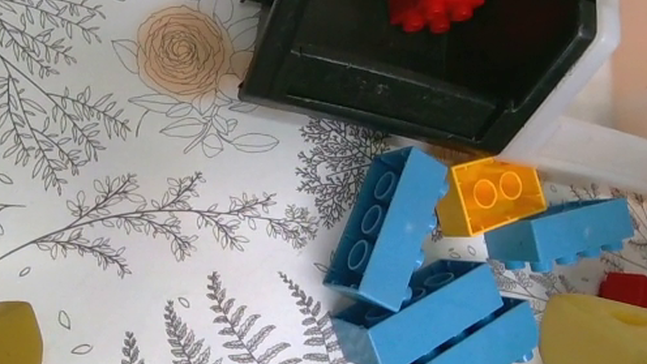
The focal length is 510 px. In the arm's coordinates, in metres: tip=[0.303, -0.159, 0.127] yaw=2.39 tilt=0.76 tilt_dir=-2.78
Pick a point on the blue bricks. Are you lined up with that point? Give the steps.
Blue bricks: pixel (419, 292)
Going straight down, the gripper lands at: (177, 285)
Gap right in the image ≈ 0.097 m
Gap up in the image ≈ -0.006 m
Image right, in the arm's axes = (cos(yaw), sin(yaw)) = (cos(2.39), sin(2.39)) = (-0.731, 0.683)
Image up, in the arm's axes = (-sin(yaw), cos(yaw)) = (-0.683, -0.731)
Move = gap right * image right + gap up * image up = 0.097 * (-0.731, 0.683) + (-0.006) * (-0.683, -0.731) = (-0.067, 0.071) m
Target = tip + move = (0.303, -0.159) + (-0.067, 0.071) = (0.236, -0.088) m
Length of the move = sqrt((-0.067)^2 + 0.071^2) = 0.098 m
Lined up (within 0.02 m)? 0.098 >= 0.02, so no
